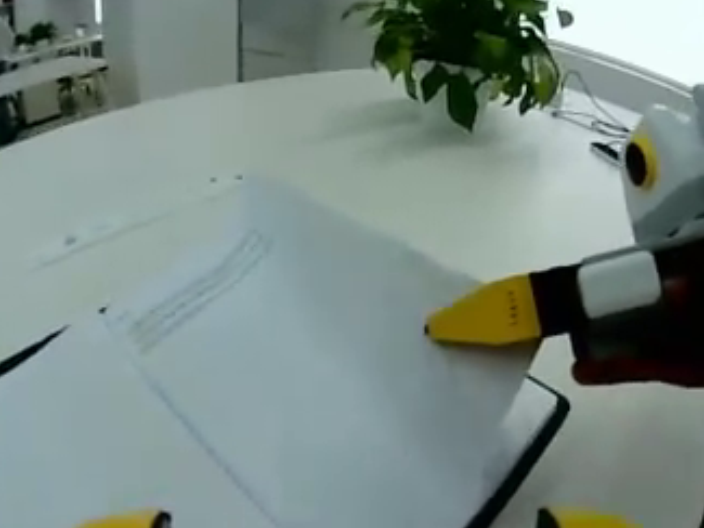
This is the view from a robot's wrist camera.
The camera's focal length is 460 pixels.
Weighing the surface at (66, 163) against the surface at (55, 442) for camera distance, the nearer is the surface at (55, 442).
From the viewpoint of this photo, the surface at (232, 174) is 589mm away.
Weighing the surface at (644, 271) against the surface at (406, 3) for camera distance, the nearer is the surface at (644, 271).
